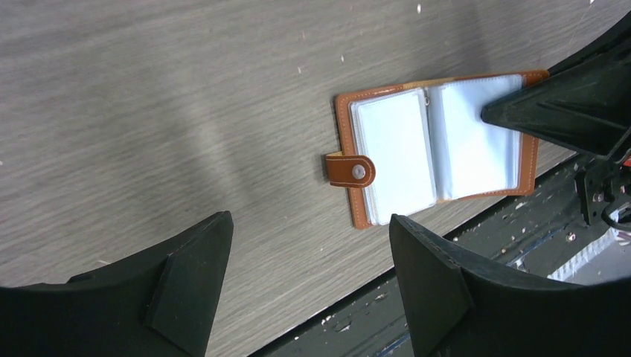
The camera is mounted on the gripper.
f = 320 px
Can you say whether moving the gripper left would take it away from the brown cover at pixel 533,76?
Yes
with the gripper stationary, does the card holder at pixel 349,165 need to move left to line up with it?
Yes
To drag the brown cover at pixel 533,76 across to the card holder at pixel 349,165, does it go up or down in the image?
Down
